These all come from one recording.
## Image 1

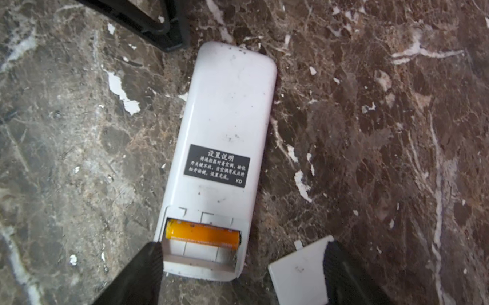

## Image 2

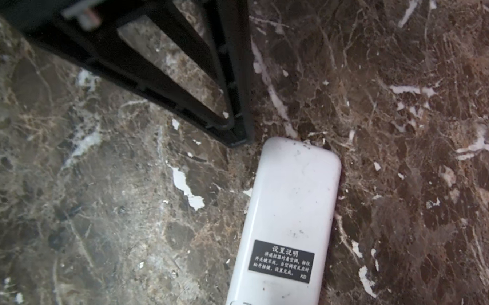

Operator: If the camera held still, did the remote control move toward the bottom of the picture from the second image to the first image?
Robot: No
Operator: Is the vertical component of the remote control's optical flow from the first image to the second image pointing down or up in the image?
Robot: Down
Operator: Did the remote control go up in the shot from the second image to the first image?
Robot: Yes
